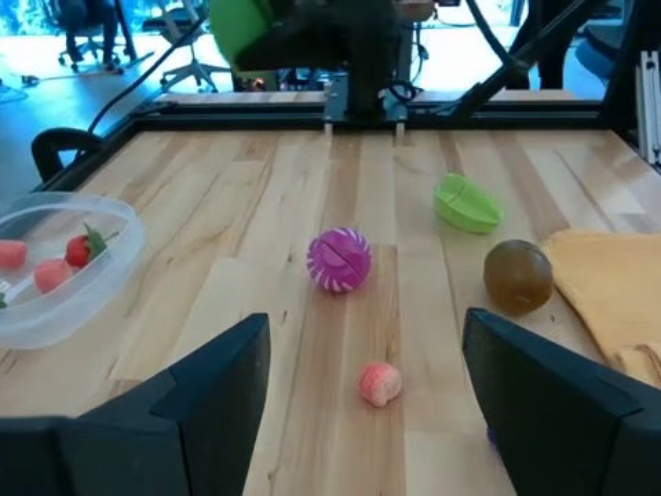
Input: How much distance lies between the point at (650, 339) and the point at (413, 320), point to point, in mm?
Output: 169 millimeters
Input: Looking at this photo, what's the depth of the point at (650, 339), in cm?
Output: 32.3 centimeters
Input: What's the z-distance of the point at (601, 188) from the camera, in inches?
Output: 20.4 inches
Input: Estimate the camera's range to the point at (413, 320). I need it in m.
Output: 0.359 meters
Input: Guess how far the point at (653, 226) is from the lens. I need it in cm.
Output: 45.2 centimeters
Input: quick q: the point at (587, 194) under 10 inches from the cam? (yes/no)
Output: No
